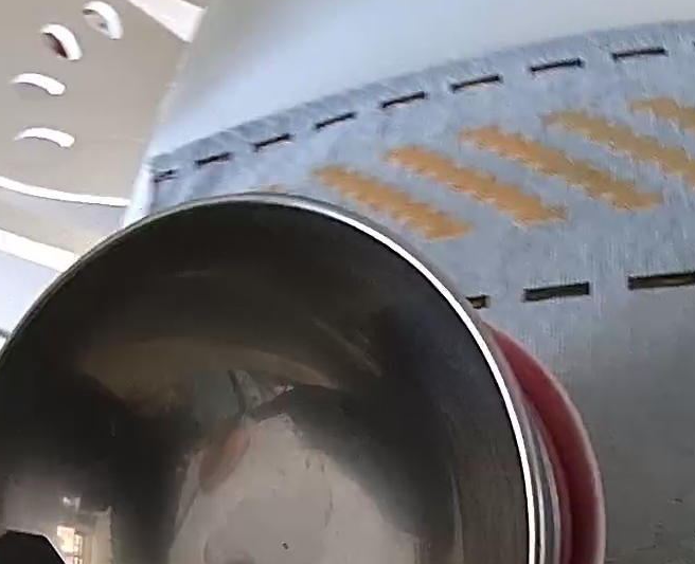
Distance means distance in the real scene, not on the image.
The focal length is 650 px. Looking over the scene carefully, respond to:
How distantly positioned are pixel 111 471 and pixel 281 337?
0.055 m

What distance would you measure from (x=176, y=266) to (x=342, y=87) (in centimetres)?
25.1

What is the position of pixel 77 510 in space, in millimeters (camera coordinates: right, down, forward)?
(-68, 51, 144)

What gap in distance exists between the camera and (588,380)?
21.3cm

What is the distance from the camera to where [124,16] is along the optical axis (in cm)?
63.0

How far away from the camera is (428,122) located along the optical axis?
0.314m

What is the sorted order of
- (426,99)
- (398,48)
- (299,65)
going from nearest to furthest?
(426,99)
(398,48)
(299,65)

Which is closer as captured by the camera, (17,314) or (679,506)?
(679,506)

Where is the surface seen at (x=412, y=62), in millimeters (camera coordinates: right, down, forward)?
(31, -122, 344)

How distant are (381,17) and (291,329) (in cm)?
30.2

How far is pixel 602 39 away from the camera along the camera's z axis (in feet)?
0.951

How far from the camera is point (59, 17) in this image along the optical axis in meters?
0.575

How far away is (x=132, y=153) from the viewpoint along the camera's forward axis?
1.927 feet

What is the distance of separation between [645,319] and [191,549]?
0.547 feet

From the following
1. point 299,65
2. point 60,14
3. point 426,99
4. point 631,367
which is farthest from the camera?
point 60,14

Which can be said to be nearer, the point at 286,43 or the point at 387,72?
the point at 387,72

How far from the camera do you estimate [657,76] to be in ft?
0.863

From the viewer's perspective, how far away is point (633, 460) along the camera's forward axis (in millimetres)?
191

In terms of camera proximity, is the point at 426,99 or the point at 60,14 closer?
the point at 426,99

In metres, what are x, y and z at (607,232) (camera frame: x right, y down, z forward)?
(0.098, -0.023, 0.237)

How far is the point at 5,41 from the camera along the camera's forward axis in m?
0.523

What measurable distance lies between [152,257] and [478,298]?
0.149m
